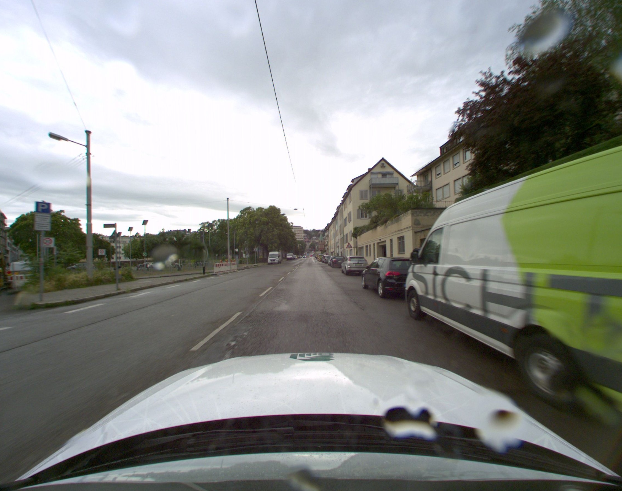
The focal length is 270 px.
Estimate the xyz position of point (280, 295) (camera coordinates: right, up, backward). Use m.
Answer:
(-1.16, -1.88, -10.10)

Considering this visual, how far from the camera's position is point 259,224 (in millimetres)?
55119

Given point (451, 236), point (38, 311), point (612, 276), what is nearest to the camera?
point (612, 276)

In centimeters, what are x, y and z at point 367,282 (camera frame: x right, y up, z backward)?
(246, -160, -1163)

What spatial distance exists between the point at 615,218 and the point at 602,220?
0.10 metres

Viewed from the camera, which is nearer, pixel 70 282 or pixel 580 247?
pixel 580 247

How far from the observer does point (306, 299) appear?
8989 millimetres

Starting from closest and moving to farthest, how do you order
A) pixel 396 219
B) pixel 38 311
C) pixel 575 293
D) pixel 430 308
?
pixel 575 293 → pixel 430 308 → pixel 38 311 → pixel 396 219

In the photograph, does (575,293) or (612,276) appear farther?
(575,293)

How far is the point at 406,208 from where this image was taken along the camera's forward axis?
20205 mm

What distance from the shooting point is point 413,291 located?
6.41 meters

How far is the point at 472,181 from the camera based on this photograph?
13.3 m

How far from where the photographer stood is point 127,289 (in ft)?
41.0

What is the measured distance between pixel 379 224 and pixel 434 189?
1434 centimetres

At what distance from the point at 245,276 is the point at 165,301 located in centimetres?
1103

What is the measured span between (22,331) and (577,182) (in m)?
9.95

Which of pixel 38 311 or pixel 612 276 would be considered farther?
pixel 38 311

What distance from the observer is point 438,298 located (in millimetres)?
5088

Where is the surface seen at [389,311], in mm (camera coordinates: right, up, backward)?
(2059, -1721, -7040)

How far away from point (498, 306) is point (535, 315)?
2.03ft

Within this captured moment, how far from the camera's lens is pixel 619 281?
2.15 m

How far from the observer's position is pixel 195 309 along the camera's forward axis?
7.81 meters

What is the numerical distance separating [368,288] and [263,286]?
5.16 m
